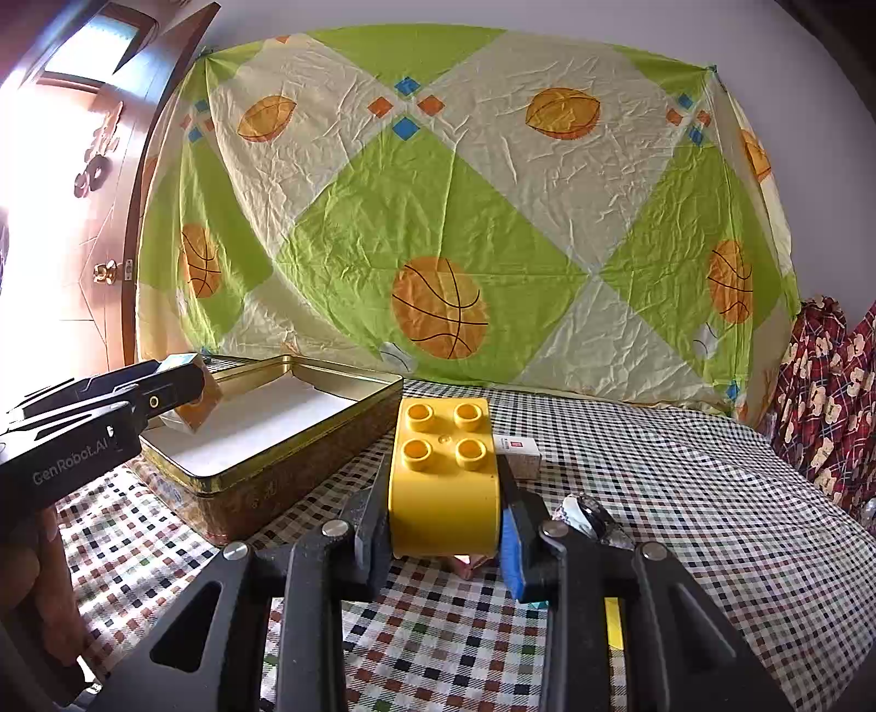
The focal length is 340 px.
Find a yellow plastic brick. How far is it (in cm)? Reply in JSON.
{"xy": [445, 476], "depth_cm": 9.2}
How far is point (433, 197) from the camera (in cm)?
47.3
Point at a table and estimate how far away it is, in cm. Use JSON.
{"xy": [684, 493], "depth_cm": 25.7}
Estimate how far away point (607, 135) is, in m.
0.415
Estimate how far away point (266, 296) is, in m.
0.556
